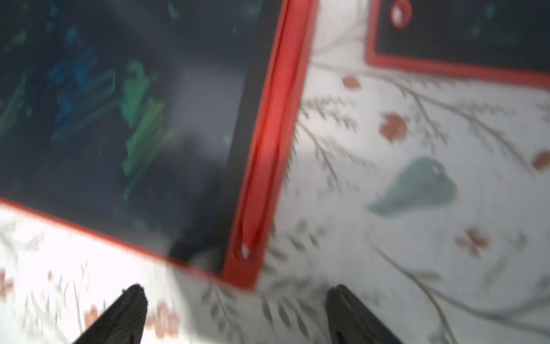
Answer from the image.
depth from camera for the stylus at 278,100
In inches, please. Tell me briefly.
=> 4.0 inches or so.
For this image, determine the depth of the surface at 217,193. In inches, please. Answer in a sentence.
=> It's roughly 4.0 inches from the lens.
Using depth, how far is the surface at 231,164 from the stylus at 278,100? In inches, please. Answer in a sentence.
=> I'd say 1.3 inches.
